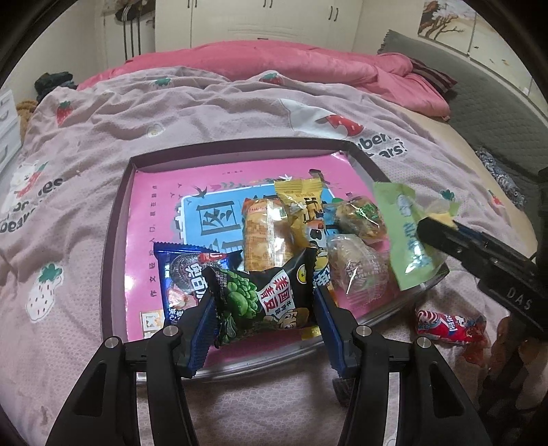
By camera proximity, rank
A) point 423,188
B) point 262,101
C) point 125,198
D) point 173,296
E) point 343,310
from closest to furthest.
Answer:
point 343,310 → point 173,296 → point 125,198 → point 423,188 → point 262,101

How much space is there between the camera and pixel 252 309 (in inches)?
4.01

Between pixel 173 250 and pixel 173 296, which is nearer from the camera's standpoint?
pixel 173 296

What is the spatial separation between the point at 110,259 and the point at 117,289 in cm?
2.4

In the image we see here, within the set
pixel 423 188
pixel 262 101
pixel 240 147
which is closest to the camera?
pixel 240 147

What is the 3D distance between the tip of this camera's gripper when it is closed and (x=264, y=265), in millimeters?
20

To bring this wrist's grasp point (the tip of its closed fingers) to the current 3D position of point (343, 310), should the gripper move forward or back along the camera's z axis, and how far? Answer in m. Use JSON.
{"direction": "back", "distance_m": 0.039}

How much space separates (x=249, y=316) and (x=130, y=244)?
5.39 inches

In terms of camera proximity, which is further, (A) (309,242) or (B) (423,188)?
(B) (423,188)

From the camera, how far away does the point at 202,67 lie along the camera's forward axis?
41.1 centimetres

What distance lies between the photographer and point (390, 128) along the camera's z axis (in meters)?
0.382

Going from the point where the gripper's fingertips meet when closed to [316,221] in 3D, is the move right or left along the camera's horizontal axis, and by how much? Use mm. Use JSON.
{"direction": "right", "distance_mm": 31}

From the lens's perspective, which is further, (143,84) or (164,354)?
(143,84)

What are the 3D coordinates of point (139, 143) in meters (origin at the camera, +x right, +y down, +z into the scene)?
(-0.198, -0.140, 0.257)

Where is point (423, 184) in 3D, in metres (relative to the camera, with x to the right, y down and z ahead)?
(0.255, -0.084, 0.276)

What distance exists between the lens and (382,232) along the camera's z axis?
187 millimetres

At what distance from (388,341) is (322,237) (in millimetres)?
82

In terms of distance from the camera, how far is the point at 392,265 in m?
0.122

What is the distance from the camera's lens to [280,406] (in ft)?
0.360

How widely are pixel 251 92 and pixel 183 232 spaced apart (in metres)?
0.380

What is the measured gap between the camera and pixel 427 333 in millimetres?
138

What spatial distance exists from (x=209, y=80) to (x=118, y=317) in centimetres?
51.4

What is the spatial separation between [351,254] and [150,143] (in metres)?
0.301

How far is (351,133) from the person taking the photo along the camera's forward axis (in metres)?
0.319

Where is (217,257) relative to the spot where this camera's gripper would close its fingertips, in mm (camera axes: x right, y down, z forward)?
(-37, -19, 17)

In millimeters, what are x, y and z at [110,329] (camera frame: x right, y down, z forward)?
(-109, 65, 103)

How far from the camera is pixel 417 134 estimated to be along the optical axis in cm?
40.2
